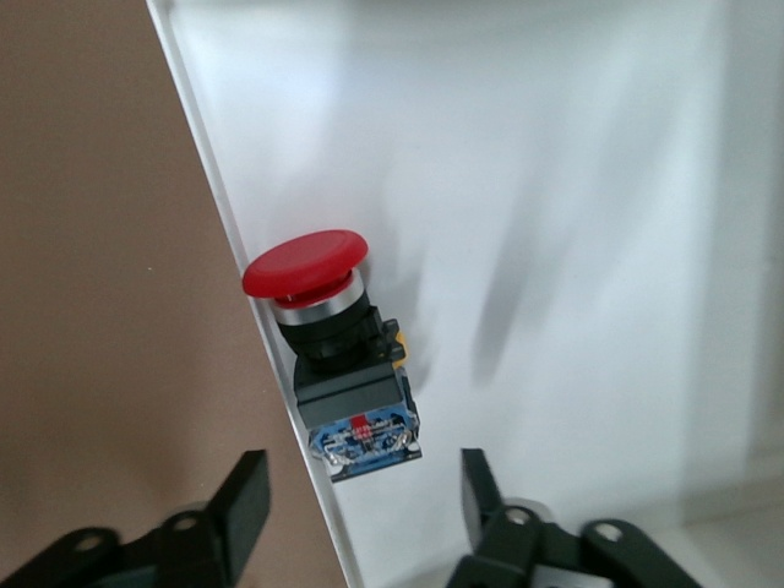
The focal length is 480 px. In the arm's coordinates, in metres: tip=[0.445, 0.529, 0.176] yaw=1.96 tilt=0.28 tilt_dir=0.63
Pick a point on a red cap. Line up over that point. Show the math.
Red cap: at (309, 268)
Where the gripper would land: (363, 455)
Error right in the image ≈ -0.013 m
Error up in the image ≈ 0.071 m
Image right, in the arm's axes = (cos(yaw), sin(yaw)) = (cos(1.96), sin(1.96)) = (-0.379, 0.925)
Image up, in the arm's axes = (-sin(yaw), cos(yaw)) = (-0.925, -0.379)
Move = error right × image right + error up × image up = -0.013 × (-0.379, 0.925) + 0.071 × (-0.925, -0.379) = (-0.061, -0.039) m
Target = tip + move = (0.445, 0.529) + (-0.061, -0.039) = (0.384, 0.490) m
Length of the move = √((-0.061)² + (-0.039)²) = 0.072 m
Lined up already (within 0.02 m)? 0.072 ≥ 0.02, so no
